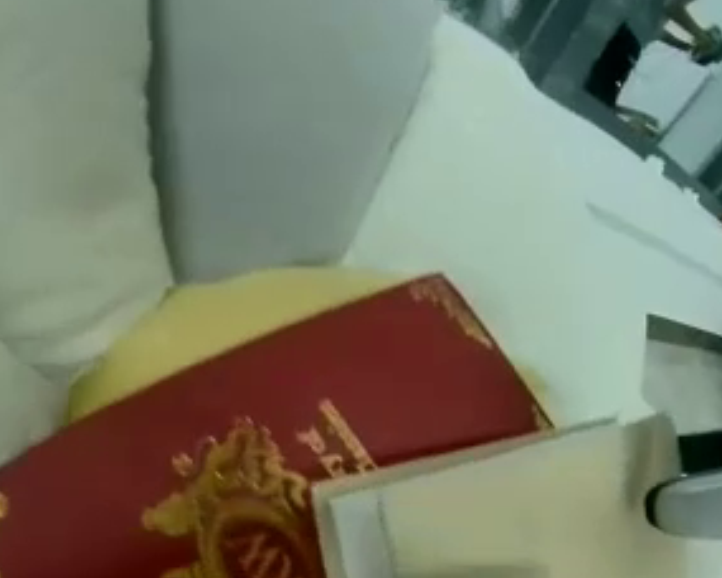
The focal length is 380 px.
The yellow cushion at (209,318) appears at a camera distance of 10.0 in.
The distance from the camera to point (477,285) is 12.8 in.
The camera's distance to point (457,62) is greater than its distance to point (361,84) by 1.9 in.
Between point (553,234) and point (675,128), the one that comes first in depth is point (553,234).
